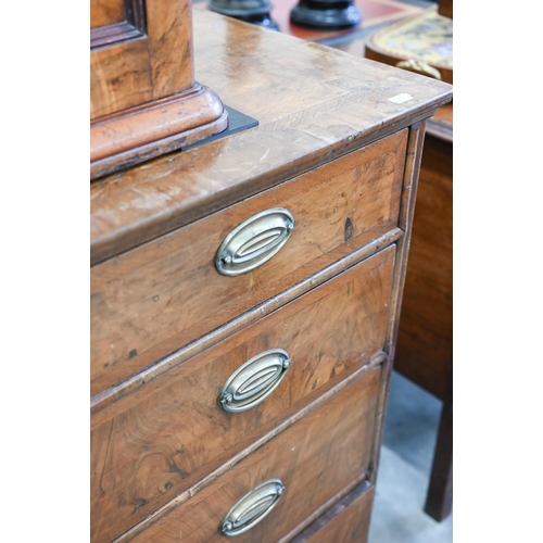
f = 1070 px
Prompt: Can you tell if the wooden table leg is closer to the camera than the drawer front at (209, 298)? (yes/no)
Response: No.

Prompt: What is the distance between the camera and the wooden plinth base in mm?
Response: Approximately 1015 mm.

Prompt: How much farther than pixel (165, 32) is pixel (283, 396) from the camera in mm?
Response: Approximately 244 mm.

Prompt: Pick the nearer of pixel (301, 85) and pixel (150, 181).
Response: Pixel (150, 181).

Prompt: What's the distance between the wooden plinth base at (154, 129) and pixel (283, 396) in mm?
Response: Approximately 389 mm.

